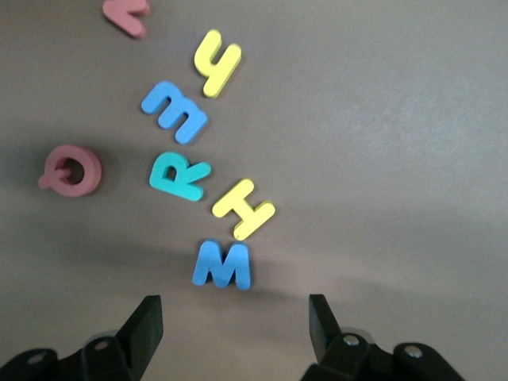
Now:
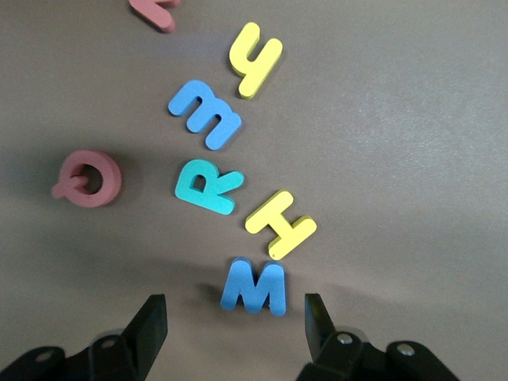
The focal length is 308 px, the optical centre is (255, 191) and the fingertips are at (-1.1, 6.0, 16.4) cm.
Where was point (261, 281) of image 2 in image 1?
[228, 259]
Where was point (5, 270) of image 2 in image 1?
out of view
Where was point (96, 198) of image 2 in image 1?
[79, 188]
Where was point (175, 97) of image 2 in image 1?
[147, 97]
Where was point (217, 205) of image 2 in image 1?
[187, 193]
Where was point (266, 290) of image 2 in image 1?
[232, 267]
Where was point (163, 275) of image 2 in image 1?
[141, 256]
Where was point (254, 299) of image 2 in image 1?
[222, 275]
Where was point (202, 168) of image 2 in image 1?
[173, 160]
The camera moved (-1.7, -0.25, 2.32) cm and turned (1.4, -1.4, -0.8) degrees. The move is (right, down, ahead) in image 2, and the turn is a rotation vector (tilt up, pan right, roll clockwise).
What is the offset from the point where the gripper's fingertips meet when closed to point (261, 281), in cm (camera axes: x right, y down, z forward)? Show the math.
In image 1: (228, 259)
Lens distortion: small
Without the rotation = (228, 259) rotated by (-1.4, 1.4, 0.8) degrees = (234, 266)
Parallax in x = 234 − 261 = -27 px
Pixels from centre = 234 − 255 = -21 px
Depth = (focal length × move right − pixels from centre × move ahead) ÷ parallax = (308 × (-1.7) − (-21) × 2.32) ÷ (-27) = (-523.6 − (-48.72)) ÷ (-27) = -474.88 ÷ (-27) = 17.6 cm
Right of the camera = (x − centre x) × depth ÷ focal length = (261 − 255) × 17.6 ÷ 308 = 0.3 cm
Down from the camera = (y − centre y) × depth ÷ focal length = (281 − 191) × 17.6 ÷ 308 = 5.1 cm
Offset = (right, down, depth) − fingertips = (0.3, 5.1, 17.6) − (-1.1, 6.0, 16.4) = (1.4, -0.9, 1.2) cm
Between the fingers? maybe
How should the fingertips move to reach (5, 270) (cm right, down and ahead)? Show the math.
In image 1: out of view, so can't triangulate
Depth by eye ≈ 18.9 cm
Right of the camera ≈ -15.6 cm
Down from the camera ≈ 4.9 cm
Offset = (right, down, depth) − fingertips = (-15.6, 4.9, 18.9) − (-1.1, 6.0, 16.4) = (-14.5, -1.1, 2.5) cm
Between the fingers? no
